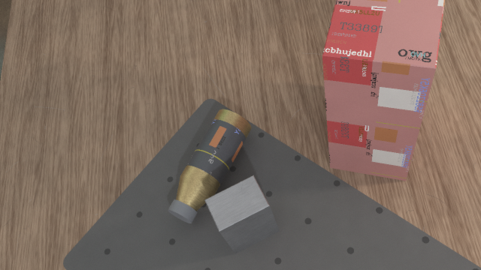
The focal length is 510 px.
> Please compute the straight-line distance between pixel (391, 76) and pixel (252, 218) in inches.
7.6 inches
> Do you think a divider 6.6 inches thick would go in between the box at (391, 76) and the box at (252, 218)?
No
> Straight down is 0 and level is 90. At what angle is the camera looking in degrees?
29 degrees
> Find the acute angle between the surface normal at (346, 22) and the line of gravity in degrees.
0 degrees
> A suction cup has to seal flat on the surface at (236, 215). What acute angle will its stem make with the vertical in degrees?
0 degrees
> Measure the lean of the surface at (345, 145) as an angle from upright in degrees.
0 degrees
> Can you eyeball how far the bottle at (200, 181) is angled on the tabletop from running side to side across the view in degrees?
62 degrees
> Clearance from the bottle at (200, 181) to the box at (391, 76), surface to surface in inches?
3.8 inches
